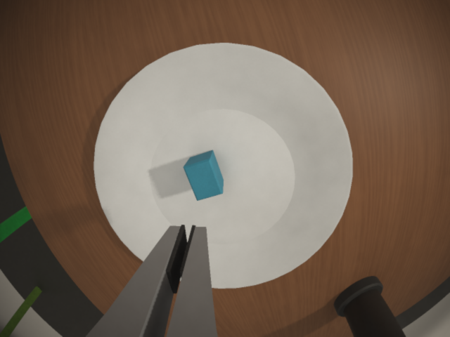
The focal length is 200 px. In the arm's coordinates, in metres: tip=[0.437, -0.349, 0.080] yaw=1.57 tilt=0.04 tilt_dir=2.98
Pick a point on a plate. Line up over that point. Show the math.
Plate: at (253, 147)
Spot straight below the gripper: (202, 190)
Gap right in the image ≈ 0.039 m
Gap up in the image ≈ 0.026 m
Image right, in the arm's axes = (cos(yaw), sin(yaw)) = (cos(1.57), sin(1.57)) = (0.001, 1.000)
Image up, in the arm's axes = (-sin(yaw), cos(yaw)) = (-1.000, 0.001)
Move = gap right × image right + gap up × image up = 0.039 × (0.001, 1.000) + 0.026 × (-1.000, 0.001) = (-0.026, 0.039) m
Target = tip + move = (0.437, -0.349) + (-0.026, 0.039) = (0.411, -0.310) m
Length of the move = √((-0.026)² + 0.039²) = 0.047 m
Already lined up (within 0.02 m)? 0.047 ≥ 0.02, so no
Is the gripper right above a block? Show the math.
Block: at (204, 175)
Spot straight below the gripper: (202, 190)
Gap right in the image ≈ 0.001 m
Gap up in the image ≈ 0.012 m
Image right, in the arm's axes = (cos(yaw), sin(yaw)) = (cos(1.57), sin(1.57)) = (0.001, 1.000)
Image up, in the arm's axes = (-sin(yaw), cos(yaw)) = (-1.000, 0.001)
Move = gap right × image right + gap up × image up = 0.001 × (0.001, 1.000) + 0.012 × (-1.000, 0.001) = (-0.012, 0.001) m
Target = tip + move = (0.437, -0.349) + (-0.012, 0.001) = (0.425, -0.348) m
Length of the move = √((-0.012)² + 0.001²) = 0.012 m
Lined up (within 0.02 m)? 0.012 < 0.02, so yes
